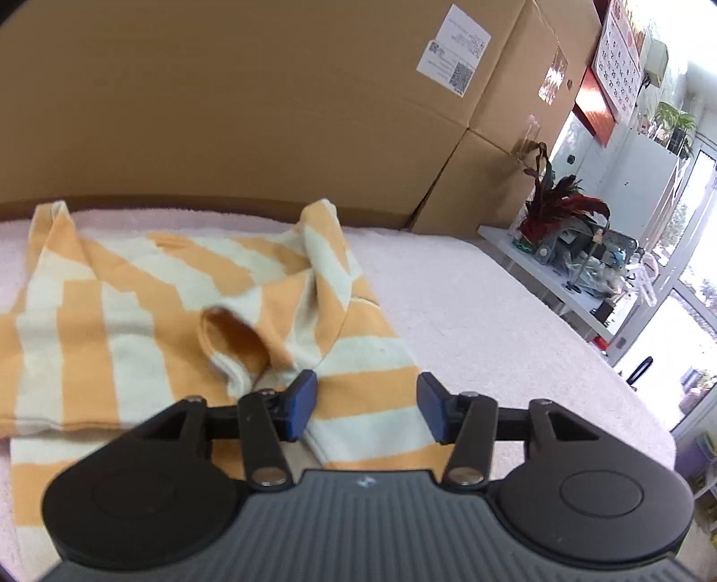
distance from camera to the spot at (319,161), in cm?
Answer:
Roughly 31.0 centimeters.
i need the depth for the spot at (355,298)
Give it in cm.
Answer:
Roughly 20.1 centimeters.
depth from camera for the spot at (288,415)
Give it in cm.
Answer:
Roughly 9.4 centimeters.
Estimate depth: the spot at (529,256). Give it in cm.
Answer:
Roughly 53.7 centimeters.
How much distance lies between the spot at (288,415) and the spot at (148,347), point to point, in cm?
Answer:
Roughly 8.2 centimeters.
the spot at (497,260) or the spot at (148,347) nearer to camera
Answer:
The spot at (148,347).
